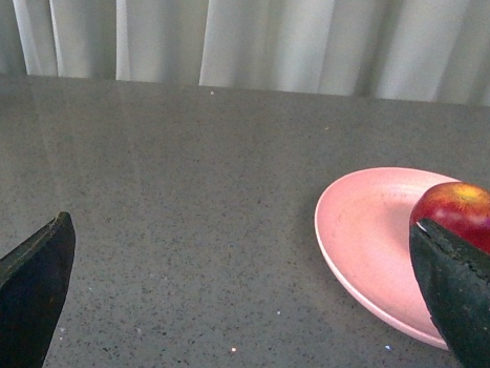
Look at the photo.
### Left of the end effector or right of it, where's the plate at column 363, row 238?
right

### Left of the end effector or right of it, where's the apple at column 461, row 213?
right

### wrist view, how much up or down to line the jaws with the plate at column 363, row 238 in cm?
down 22.4 centimeters

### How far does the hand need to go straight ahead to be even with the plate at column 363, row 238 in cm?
23.9 centimeters

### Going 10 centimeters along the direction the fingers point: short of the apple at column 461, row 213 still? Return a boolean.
true

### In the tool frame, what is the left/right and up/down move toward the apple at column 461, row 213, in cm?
right 21.5 centimeters / down 16.1 centimeters

